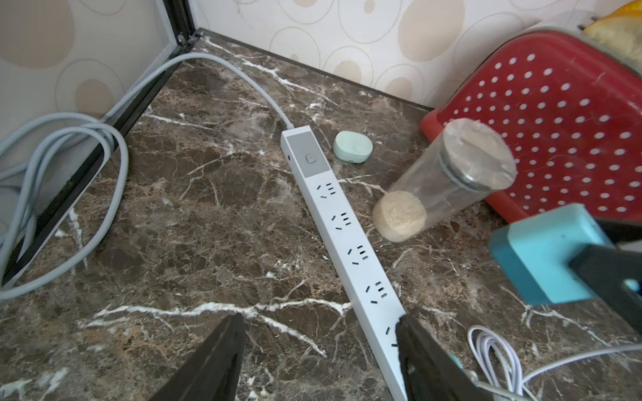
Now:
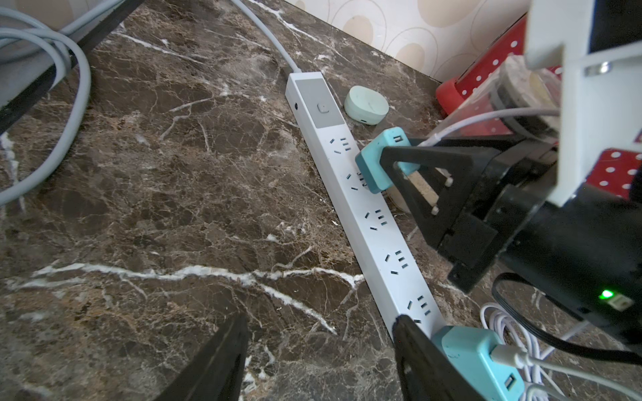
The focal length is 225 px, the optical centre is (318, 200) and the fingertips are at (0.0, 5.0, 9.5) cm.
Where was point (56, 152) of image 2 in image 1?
[106, 220]
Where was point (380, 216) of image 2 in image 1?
[362, 251]
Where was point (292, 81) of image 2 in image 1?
[284, 137]
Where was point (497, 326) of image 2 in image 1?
[483, 347]
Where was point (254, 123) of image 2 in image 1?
[254, 176]
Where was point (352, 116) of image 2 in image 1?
[340, 157]
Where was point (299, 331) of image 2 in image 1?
[294, 355]
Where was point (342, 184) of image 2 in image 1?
[328, 226]
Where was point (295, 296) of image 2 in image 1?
[290, 325]
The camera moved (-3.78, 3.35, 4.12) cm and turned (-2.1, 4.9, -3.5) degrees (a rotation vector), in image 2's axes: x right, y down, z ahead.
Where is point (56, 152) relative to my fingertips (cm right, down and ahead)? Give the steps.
Match in image 1: (106, 220)
Lens distortion: small, but non-square pixels can throw off triangulation
Depth ≈ 18.2 cm
Right of the camera ≈ -21.3 cm
Down from the camera ≈ -3.6 cm
From the fingertips = (right, down, depth) − fingertips = (-21.3, -3.6, 18.2) − (0.0, 5.0, 9.5) = (-21.3, -8.6, 8.7) cm
Between the fingers? no
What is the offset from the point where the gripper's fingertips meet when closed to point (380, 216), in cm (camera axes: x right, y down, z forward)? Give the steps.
Match in image 1: (362, 251)
Lens distortion: small
Corrected for the turn = (362, 251) rotated by (2.1, -4.9, 3.5) degrees = (339, 244)
Parallax in x = 339 − 380 = -41 px
Pixels from centre = 339 − 318 = 21 px
Depth = (focal length × move right − pixels from centre × move ahead) / parallax = (225 × (-3.78) − 21 × 4.12) / (-41) = (-850.5 − 86.52) / (-41) = -937.02 / (-41) = 22.9 cm
Right of the camera = (x − centre x) × depth / focal length = (380 − 318) × 22.9 / 225 = 6.3 cm
Down from the camera = (y − centre y) × depth / focal length = (216 − 200) × 22.9 / 225 = 1.6 cm
From the fingertips = (right, down, depth) − fingertips = (6.3, 1.6, 22.9) − (0.0, 5.0, 9.5) = (6.3, -3.4, 13.4) cm
Between the fingers? no
